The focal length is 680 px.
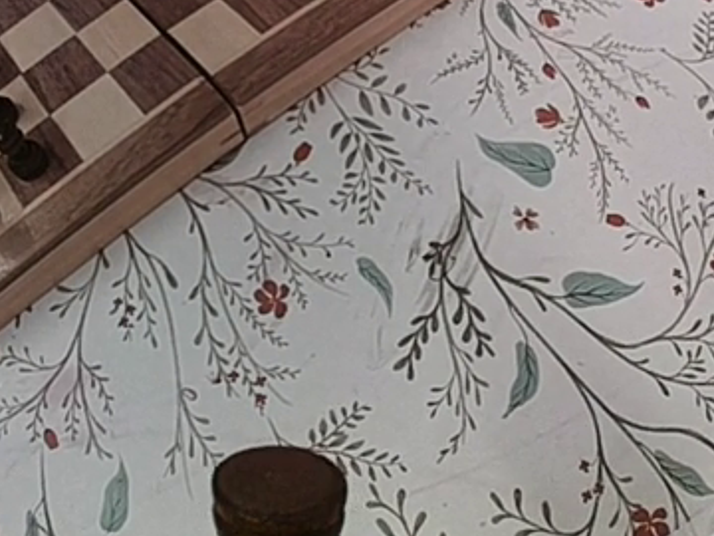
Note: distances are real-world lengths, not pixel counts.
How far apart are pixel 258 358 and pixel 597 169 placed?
15.5 cm

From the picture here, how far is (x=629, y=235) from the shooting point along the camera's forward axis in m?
0.255

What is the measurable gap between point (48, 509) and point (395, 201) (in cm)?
17.7

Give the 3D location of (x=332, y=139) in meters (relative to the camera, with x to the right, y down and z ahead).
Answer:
(-0.010, -0.052, 0.272)

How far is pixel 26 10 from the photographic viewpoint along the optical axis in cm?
27.2

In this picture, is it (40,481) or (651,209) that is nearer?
(40,481)

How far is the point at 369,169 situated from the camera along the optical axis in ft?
0.876

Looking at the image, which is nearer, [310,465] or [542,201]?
[310,465]

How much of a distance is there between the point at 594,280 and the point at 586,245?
0.048ft

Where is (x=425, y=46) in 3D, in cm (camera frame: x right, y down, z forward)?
(3.2, -9.7, 28.8)

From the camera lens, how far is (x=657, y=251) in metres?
0.253

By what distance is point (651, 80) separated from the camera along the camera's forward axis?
28.1 centimetres

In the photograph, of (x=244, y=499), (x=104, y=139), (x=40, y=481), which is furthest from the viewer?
(x=104, y=139)

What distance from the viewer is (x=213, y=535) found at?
0.719ft

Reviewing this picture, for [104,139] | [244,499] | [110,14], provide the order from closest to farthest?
[244,499] → [104,139] → [110,14]

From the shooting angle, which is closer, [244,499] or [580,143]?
[244,499]

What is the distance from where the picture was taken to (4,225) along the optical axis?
0.234 meters

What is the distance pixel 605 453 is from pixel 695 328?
0.061 meters

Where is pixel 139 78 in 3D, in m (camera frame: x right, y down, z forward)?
(-0.086, -0.076, 0.255)

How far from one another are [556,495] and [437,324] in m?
0.075

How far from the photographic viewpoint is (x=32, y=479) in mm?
224

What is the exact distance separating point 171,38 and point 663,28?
0.229 metres

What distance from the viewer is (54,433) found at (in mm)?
231
